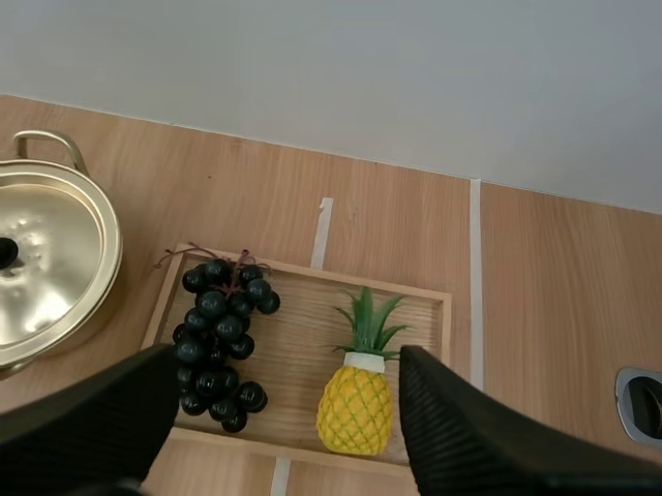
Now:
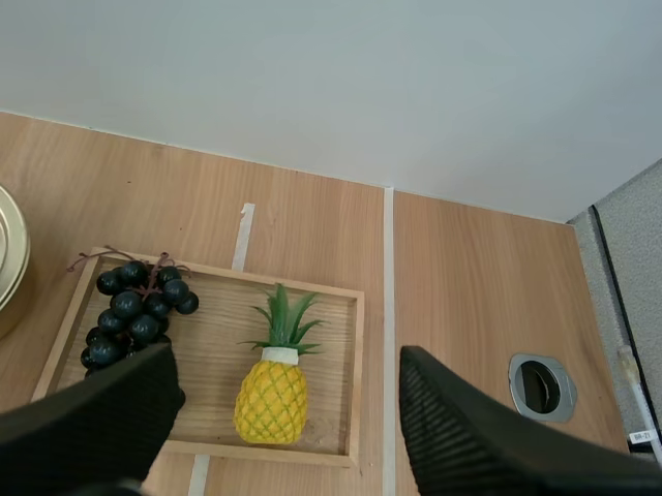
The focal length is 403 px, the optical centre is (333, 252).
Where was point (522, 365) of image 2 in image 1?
[631, 381]
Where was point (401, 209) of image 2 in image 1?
[489, 202]
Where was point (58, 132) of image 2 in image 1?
[144, 129]
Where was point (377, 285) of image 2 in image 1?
[463, 286]
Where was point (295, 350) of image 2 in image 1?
[381, 358]
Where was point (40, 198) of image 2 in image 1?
[129, 195]
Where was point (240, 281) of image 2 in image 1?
[320, 280]
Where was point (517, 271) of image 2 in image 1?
[624, 273]
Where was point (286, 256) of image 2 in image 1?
[366, 254]
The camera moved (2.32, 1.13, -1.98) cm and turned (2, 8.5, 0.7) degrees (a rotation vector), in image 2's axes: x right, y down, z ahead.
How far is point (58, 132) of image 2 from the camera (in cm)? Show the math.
Match in image 1: (144, 129)
Lens distortion: small
With the camera's turn undone = (144, 129) rotated by (-2, -8.5, -0.7) degrees = (66, 137)
Shift in x = 66 - 58 = 8 px, too small to triangulate
Depth ≈ 43.3 cm
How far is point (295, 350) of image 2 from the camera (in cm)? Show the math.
Match in image 1: (381, 358)
Lens distortion: small
With the camera's turn undone = (381, 358) rotated by (-2, -8.5, -0.7) degrees = (323, 372)
Shift in x = 323 - 295 = 28 px
Pixels from centre = 323 - 333 = -10 px
Depth = (focal length · move right - pixels from centre · move ahead) / shift = (403 · 2.32 - (-10) · (-1.98)) / 28 = (934.96 - 19.8) / 28 = 915.16 / 28 = 32.7 cm
